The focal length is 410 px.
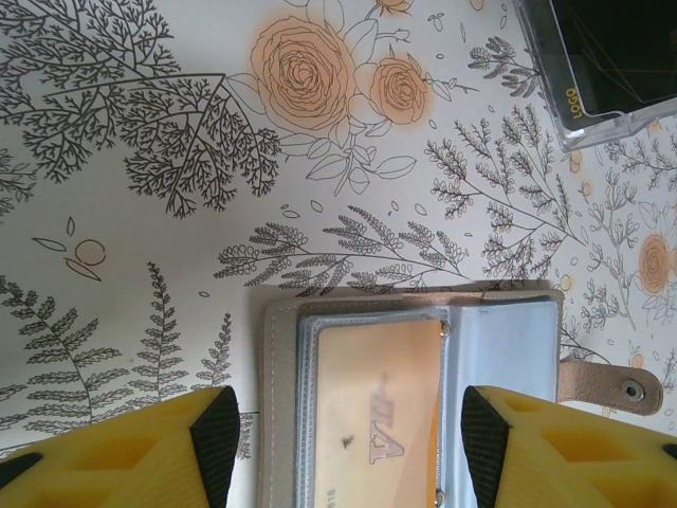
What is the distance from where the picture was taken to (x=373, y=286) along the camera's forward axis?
162 mm

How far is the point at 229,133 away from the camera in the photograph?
0.436 ft

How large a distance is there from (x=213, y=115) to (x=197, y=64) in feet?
0.053

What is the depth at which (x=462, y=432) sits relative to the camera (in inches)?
3.68

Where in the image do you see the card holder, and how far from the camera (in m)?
[277, 402], 0.135 m

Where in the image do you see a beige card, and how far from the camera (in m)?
(371, 402), 0.149 m

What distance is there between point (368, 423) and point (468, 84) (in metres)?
0.150

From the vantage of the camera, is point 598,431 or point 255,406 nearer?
point 598,431

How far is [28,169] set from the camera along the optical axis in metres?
0.108

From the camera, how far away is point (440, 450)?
0.550 ft

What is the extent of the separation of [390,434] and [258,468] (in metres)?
0.049

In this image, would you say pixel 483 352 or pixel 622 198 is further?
pixel 622 198

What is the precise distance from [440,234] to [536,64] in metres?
0.109

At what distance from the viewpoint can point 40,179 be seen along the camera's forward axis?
109 mm

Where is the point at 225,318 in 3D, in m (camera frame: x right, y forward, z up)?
(-0.038, 0.134, -0.021)

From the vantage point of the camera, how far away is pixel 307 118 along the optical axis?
146 mm

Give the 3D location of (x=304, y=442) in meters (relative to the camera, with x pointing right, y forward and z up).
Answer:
(-0.013, 0.138, -0.063)

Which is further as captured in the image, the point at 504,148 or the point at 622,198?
the point at 622,198

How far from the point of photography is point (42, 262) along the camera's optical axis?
0.359 feet
